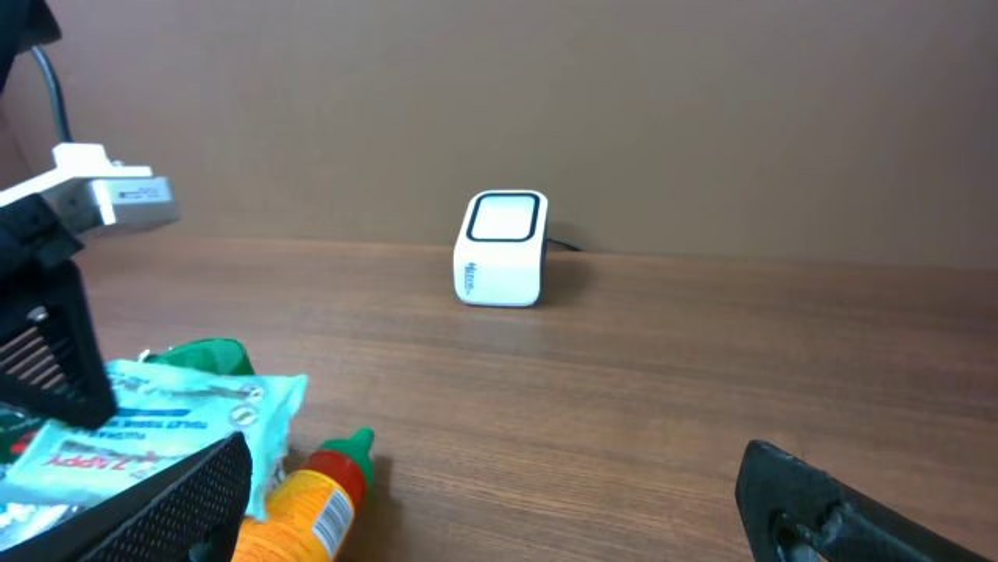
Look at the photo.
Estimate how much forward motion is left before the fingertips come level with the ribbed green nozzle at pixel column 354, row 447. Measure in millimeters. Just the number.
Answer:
172
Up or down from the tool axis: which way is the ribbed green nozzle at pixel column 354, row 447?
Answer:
down
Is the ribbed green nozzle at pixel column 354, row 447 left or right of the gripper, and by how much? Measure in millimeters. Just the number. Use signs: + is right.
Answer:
-89
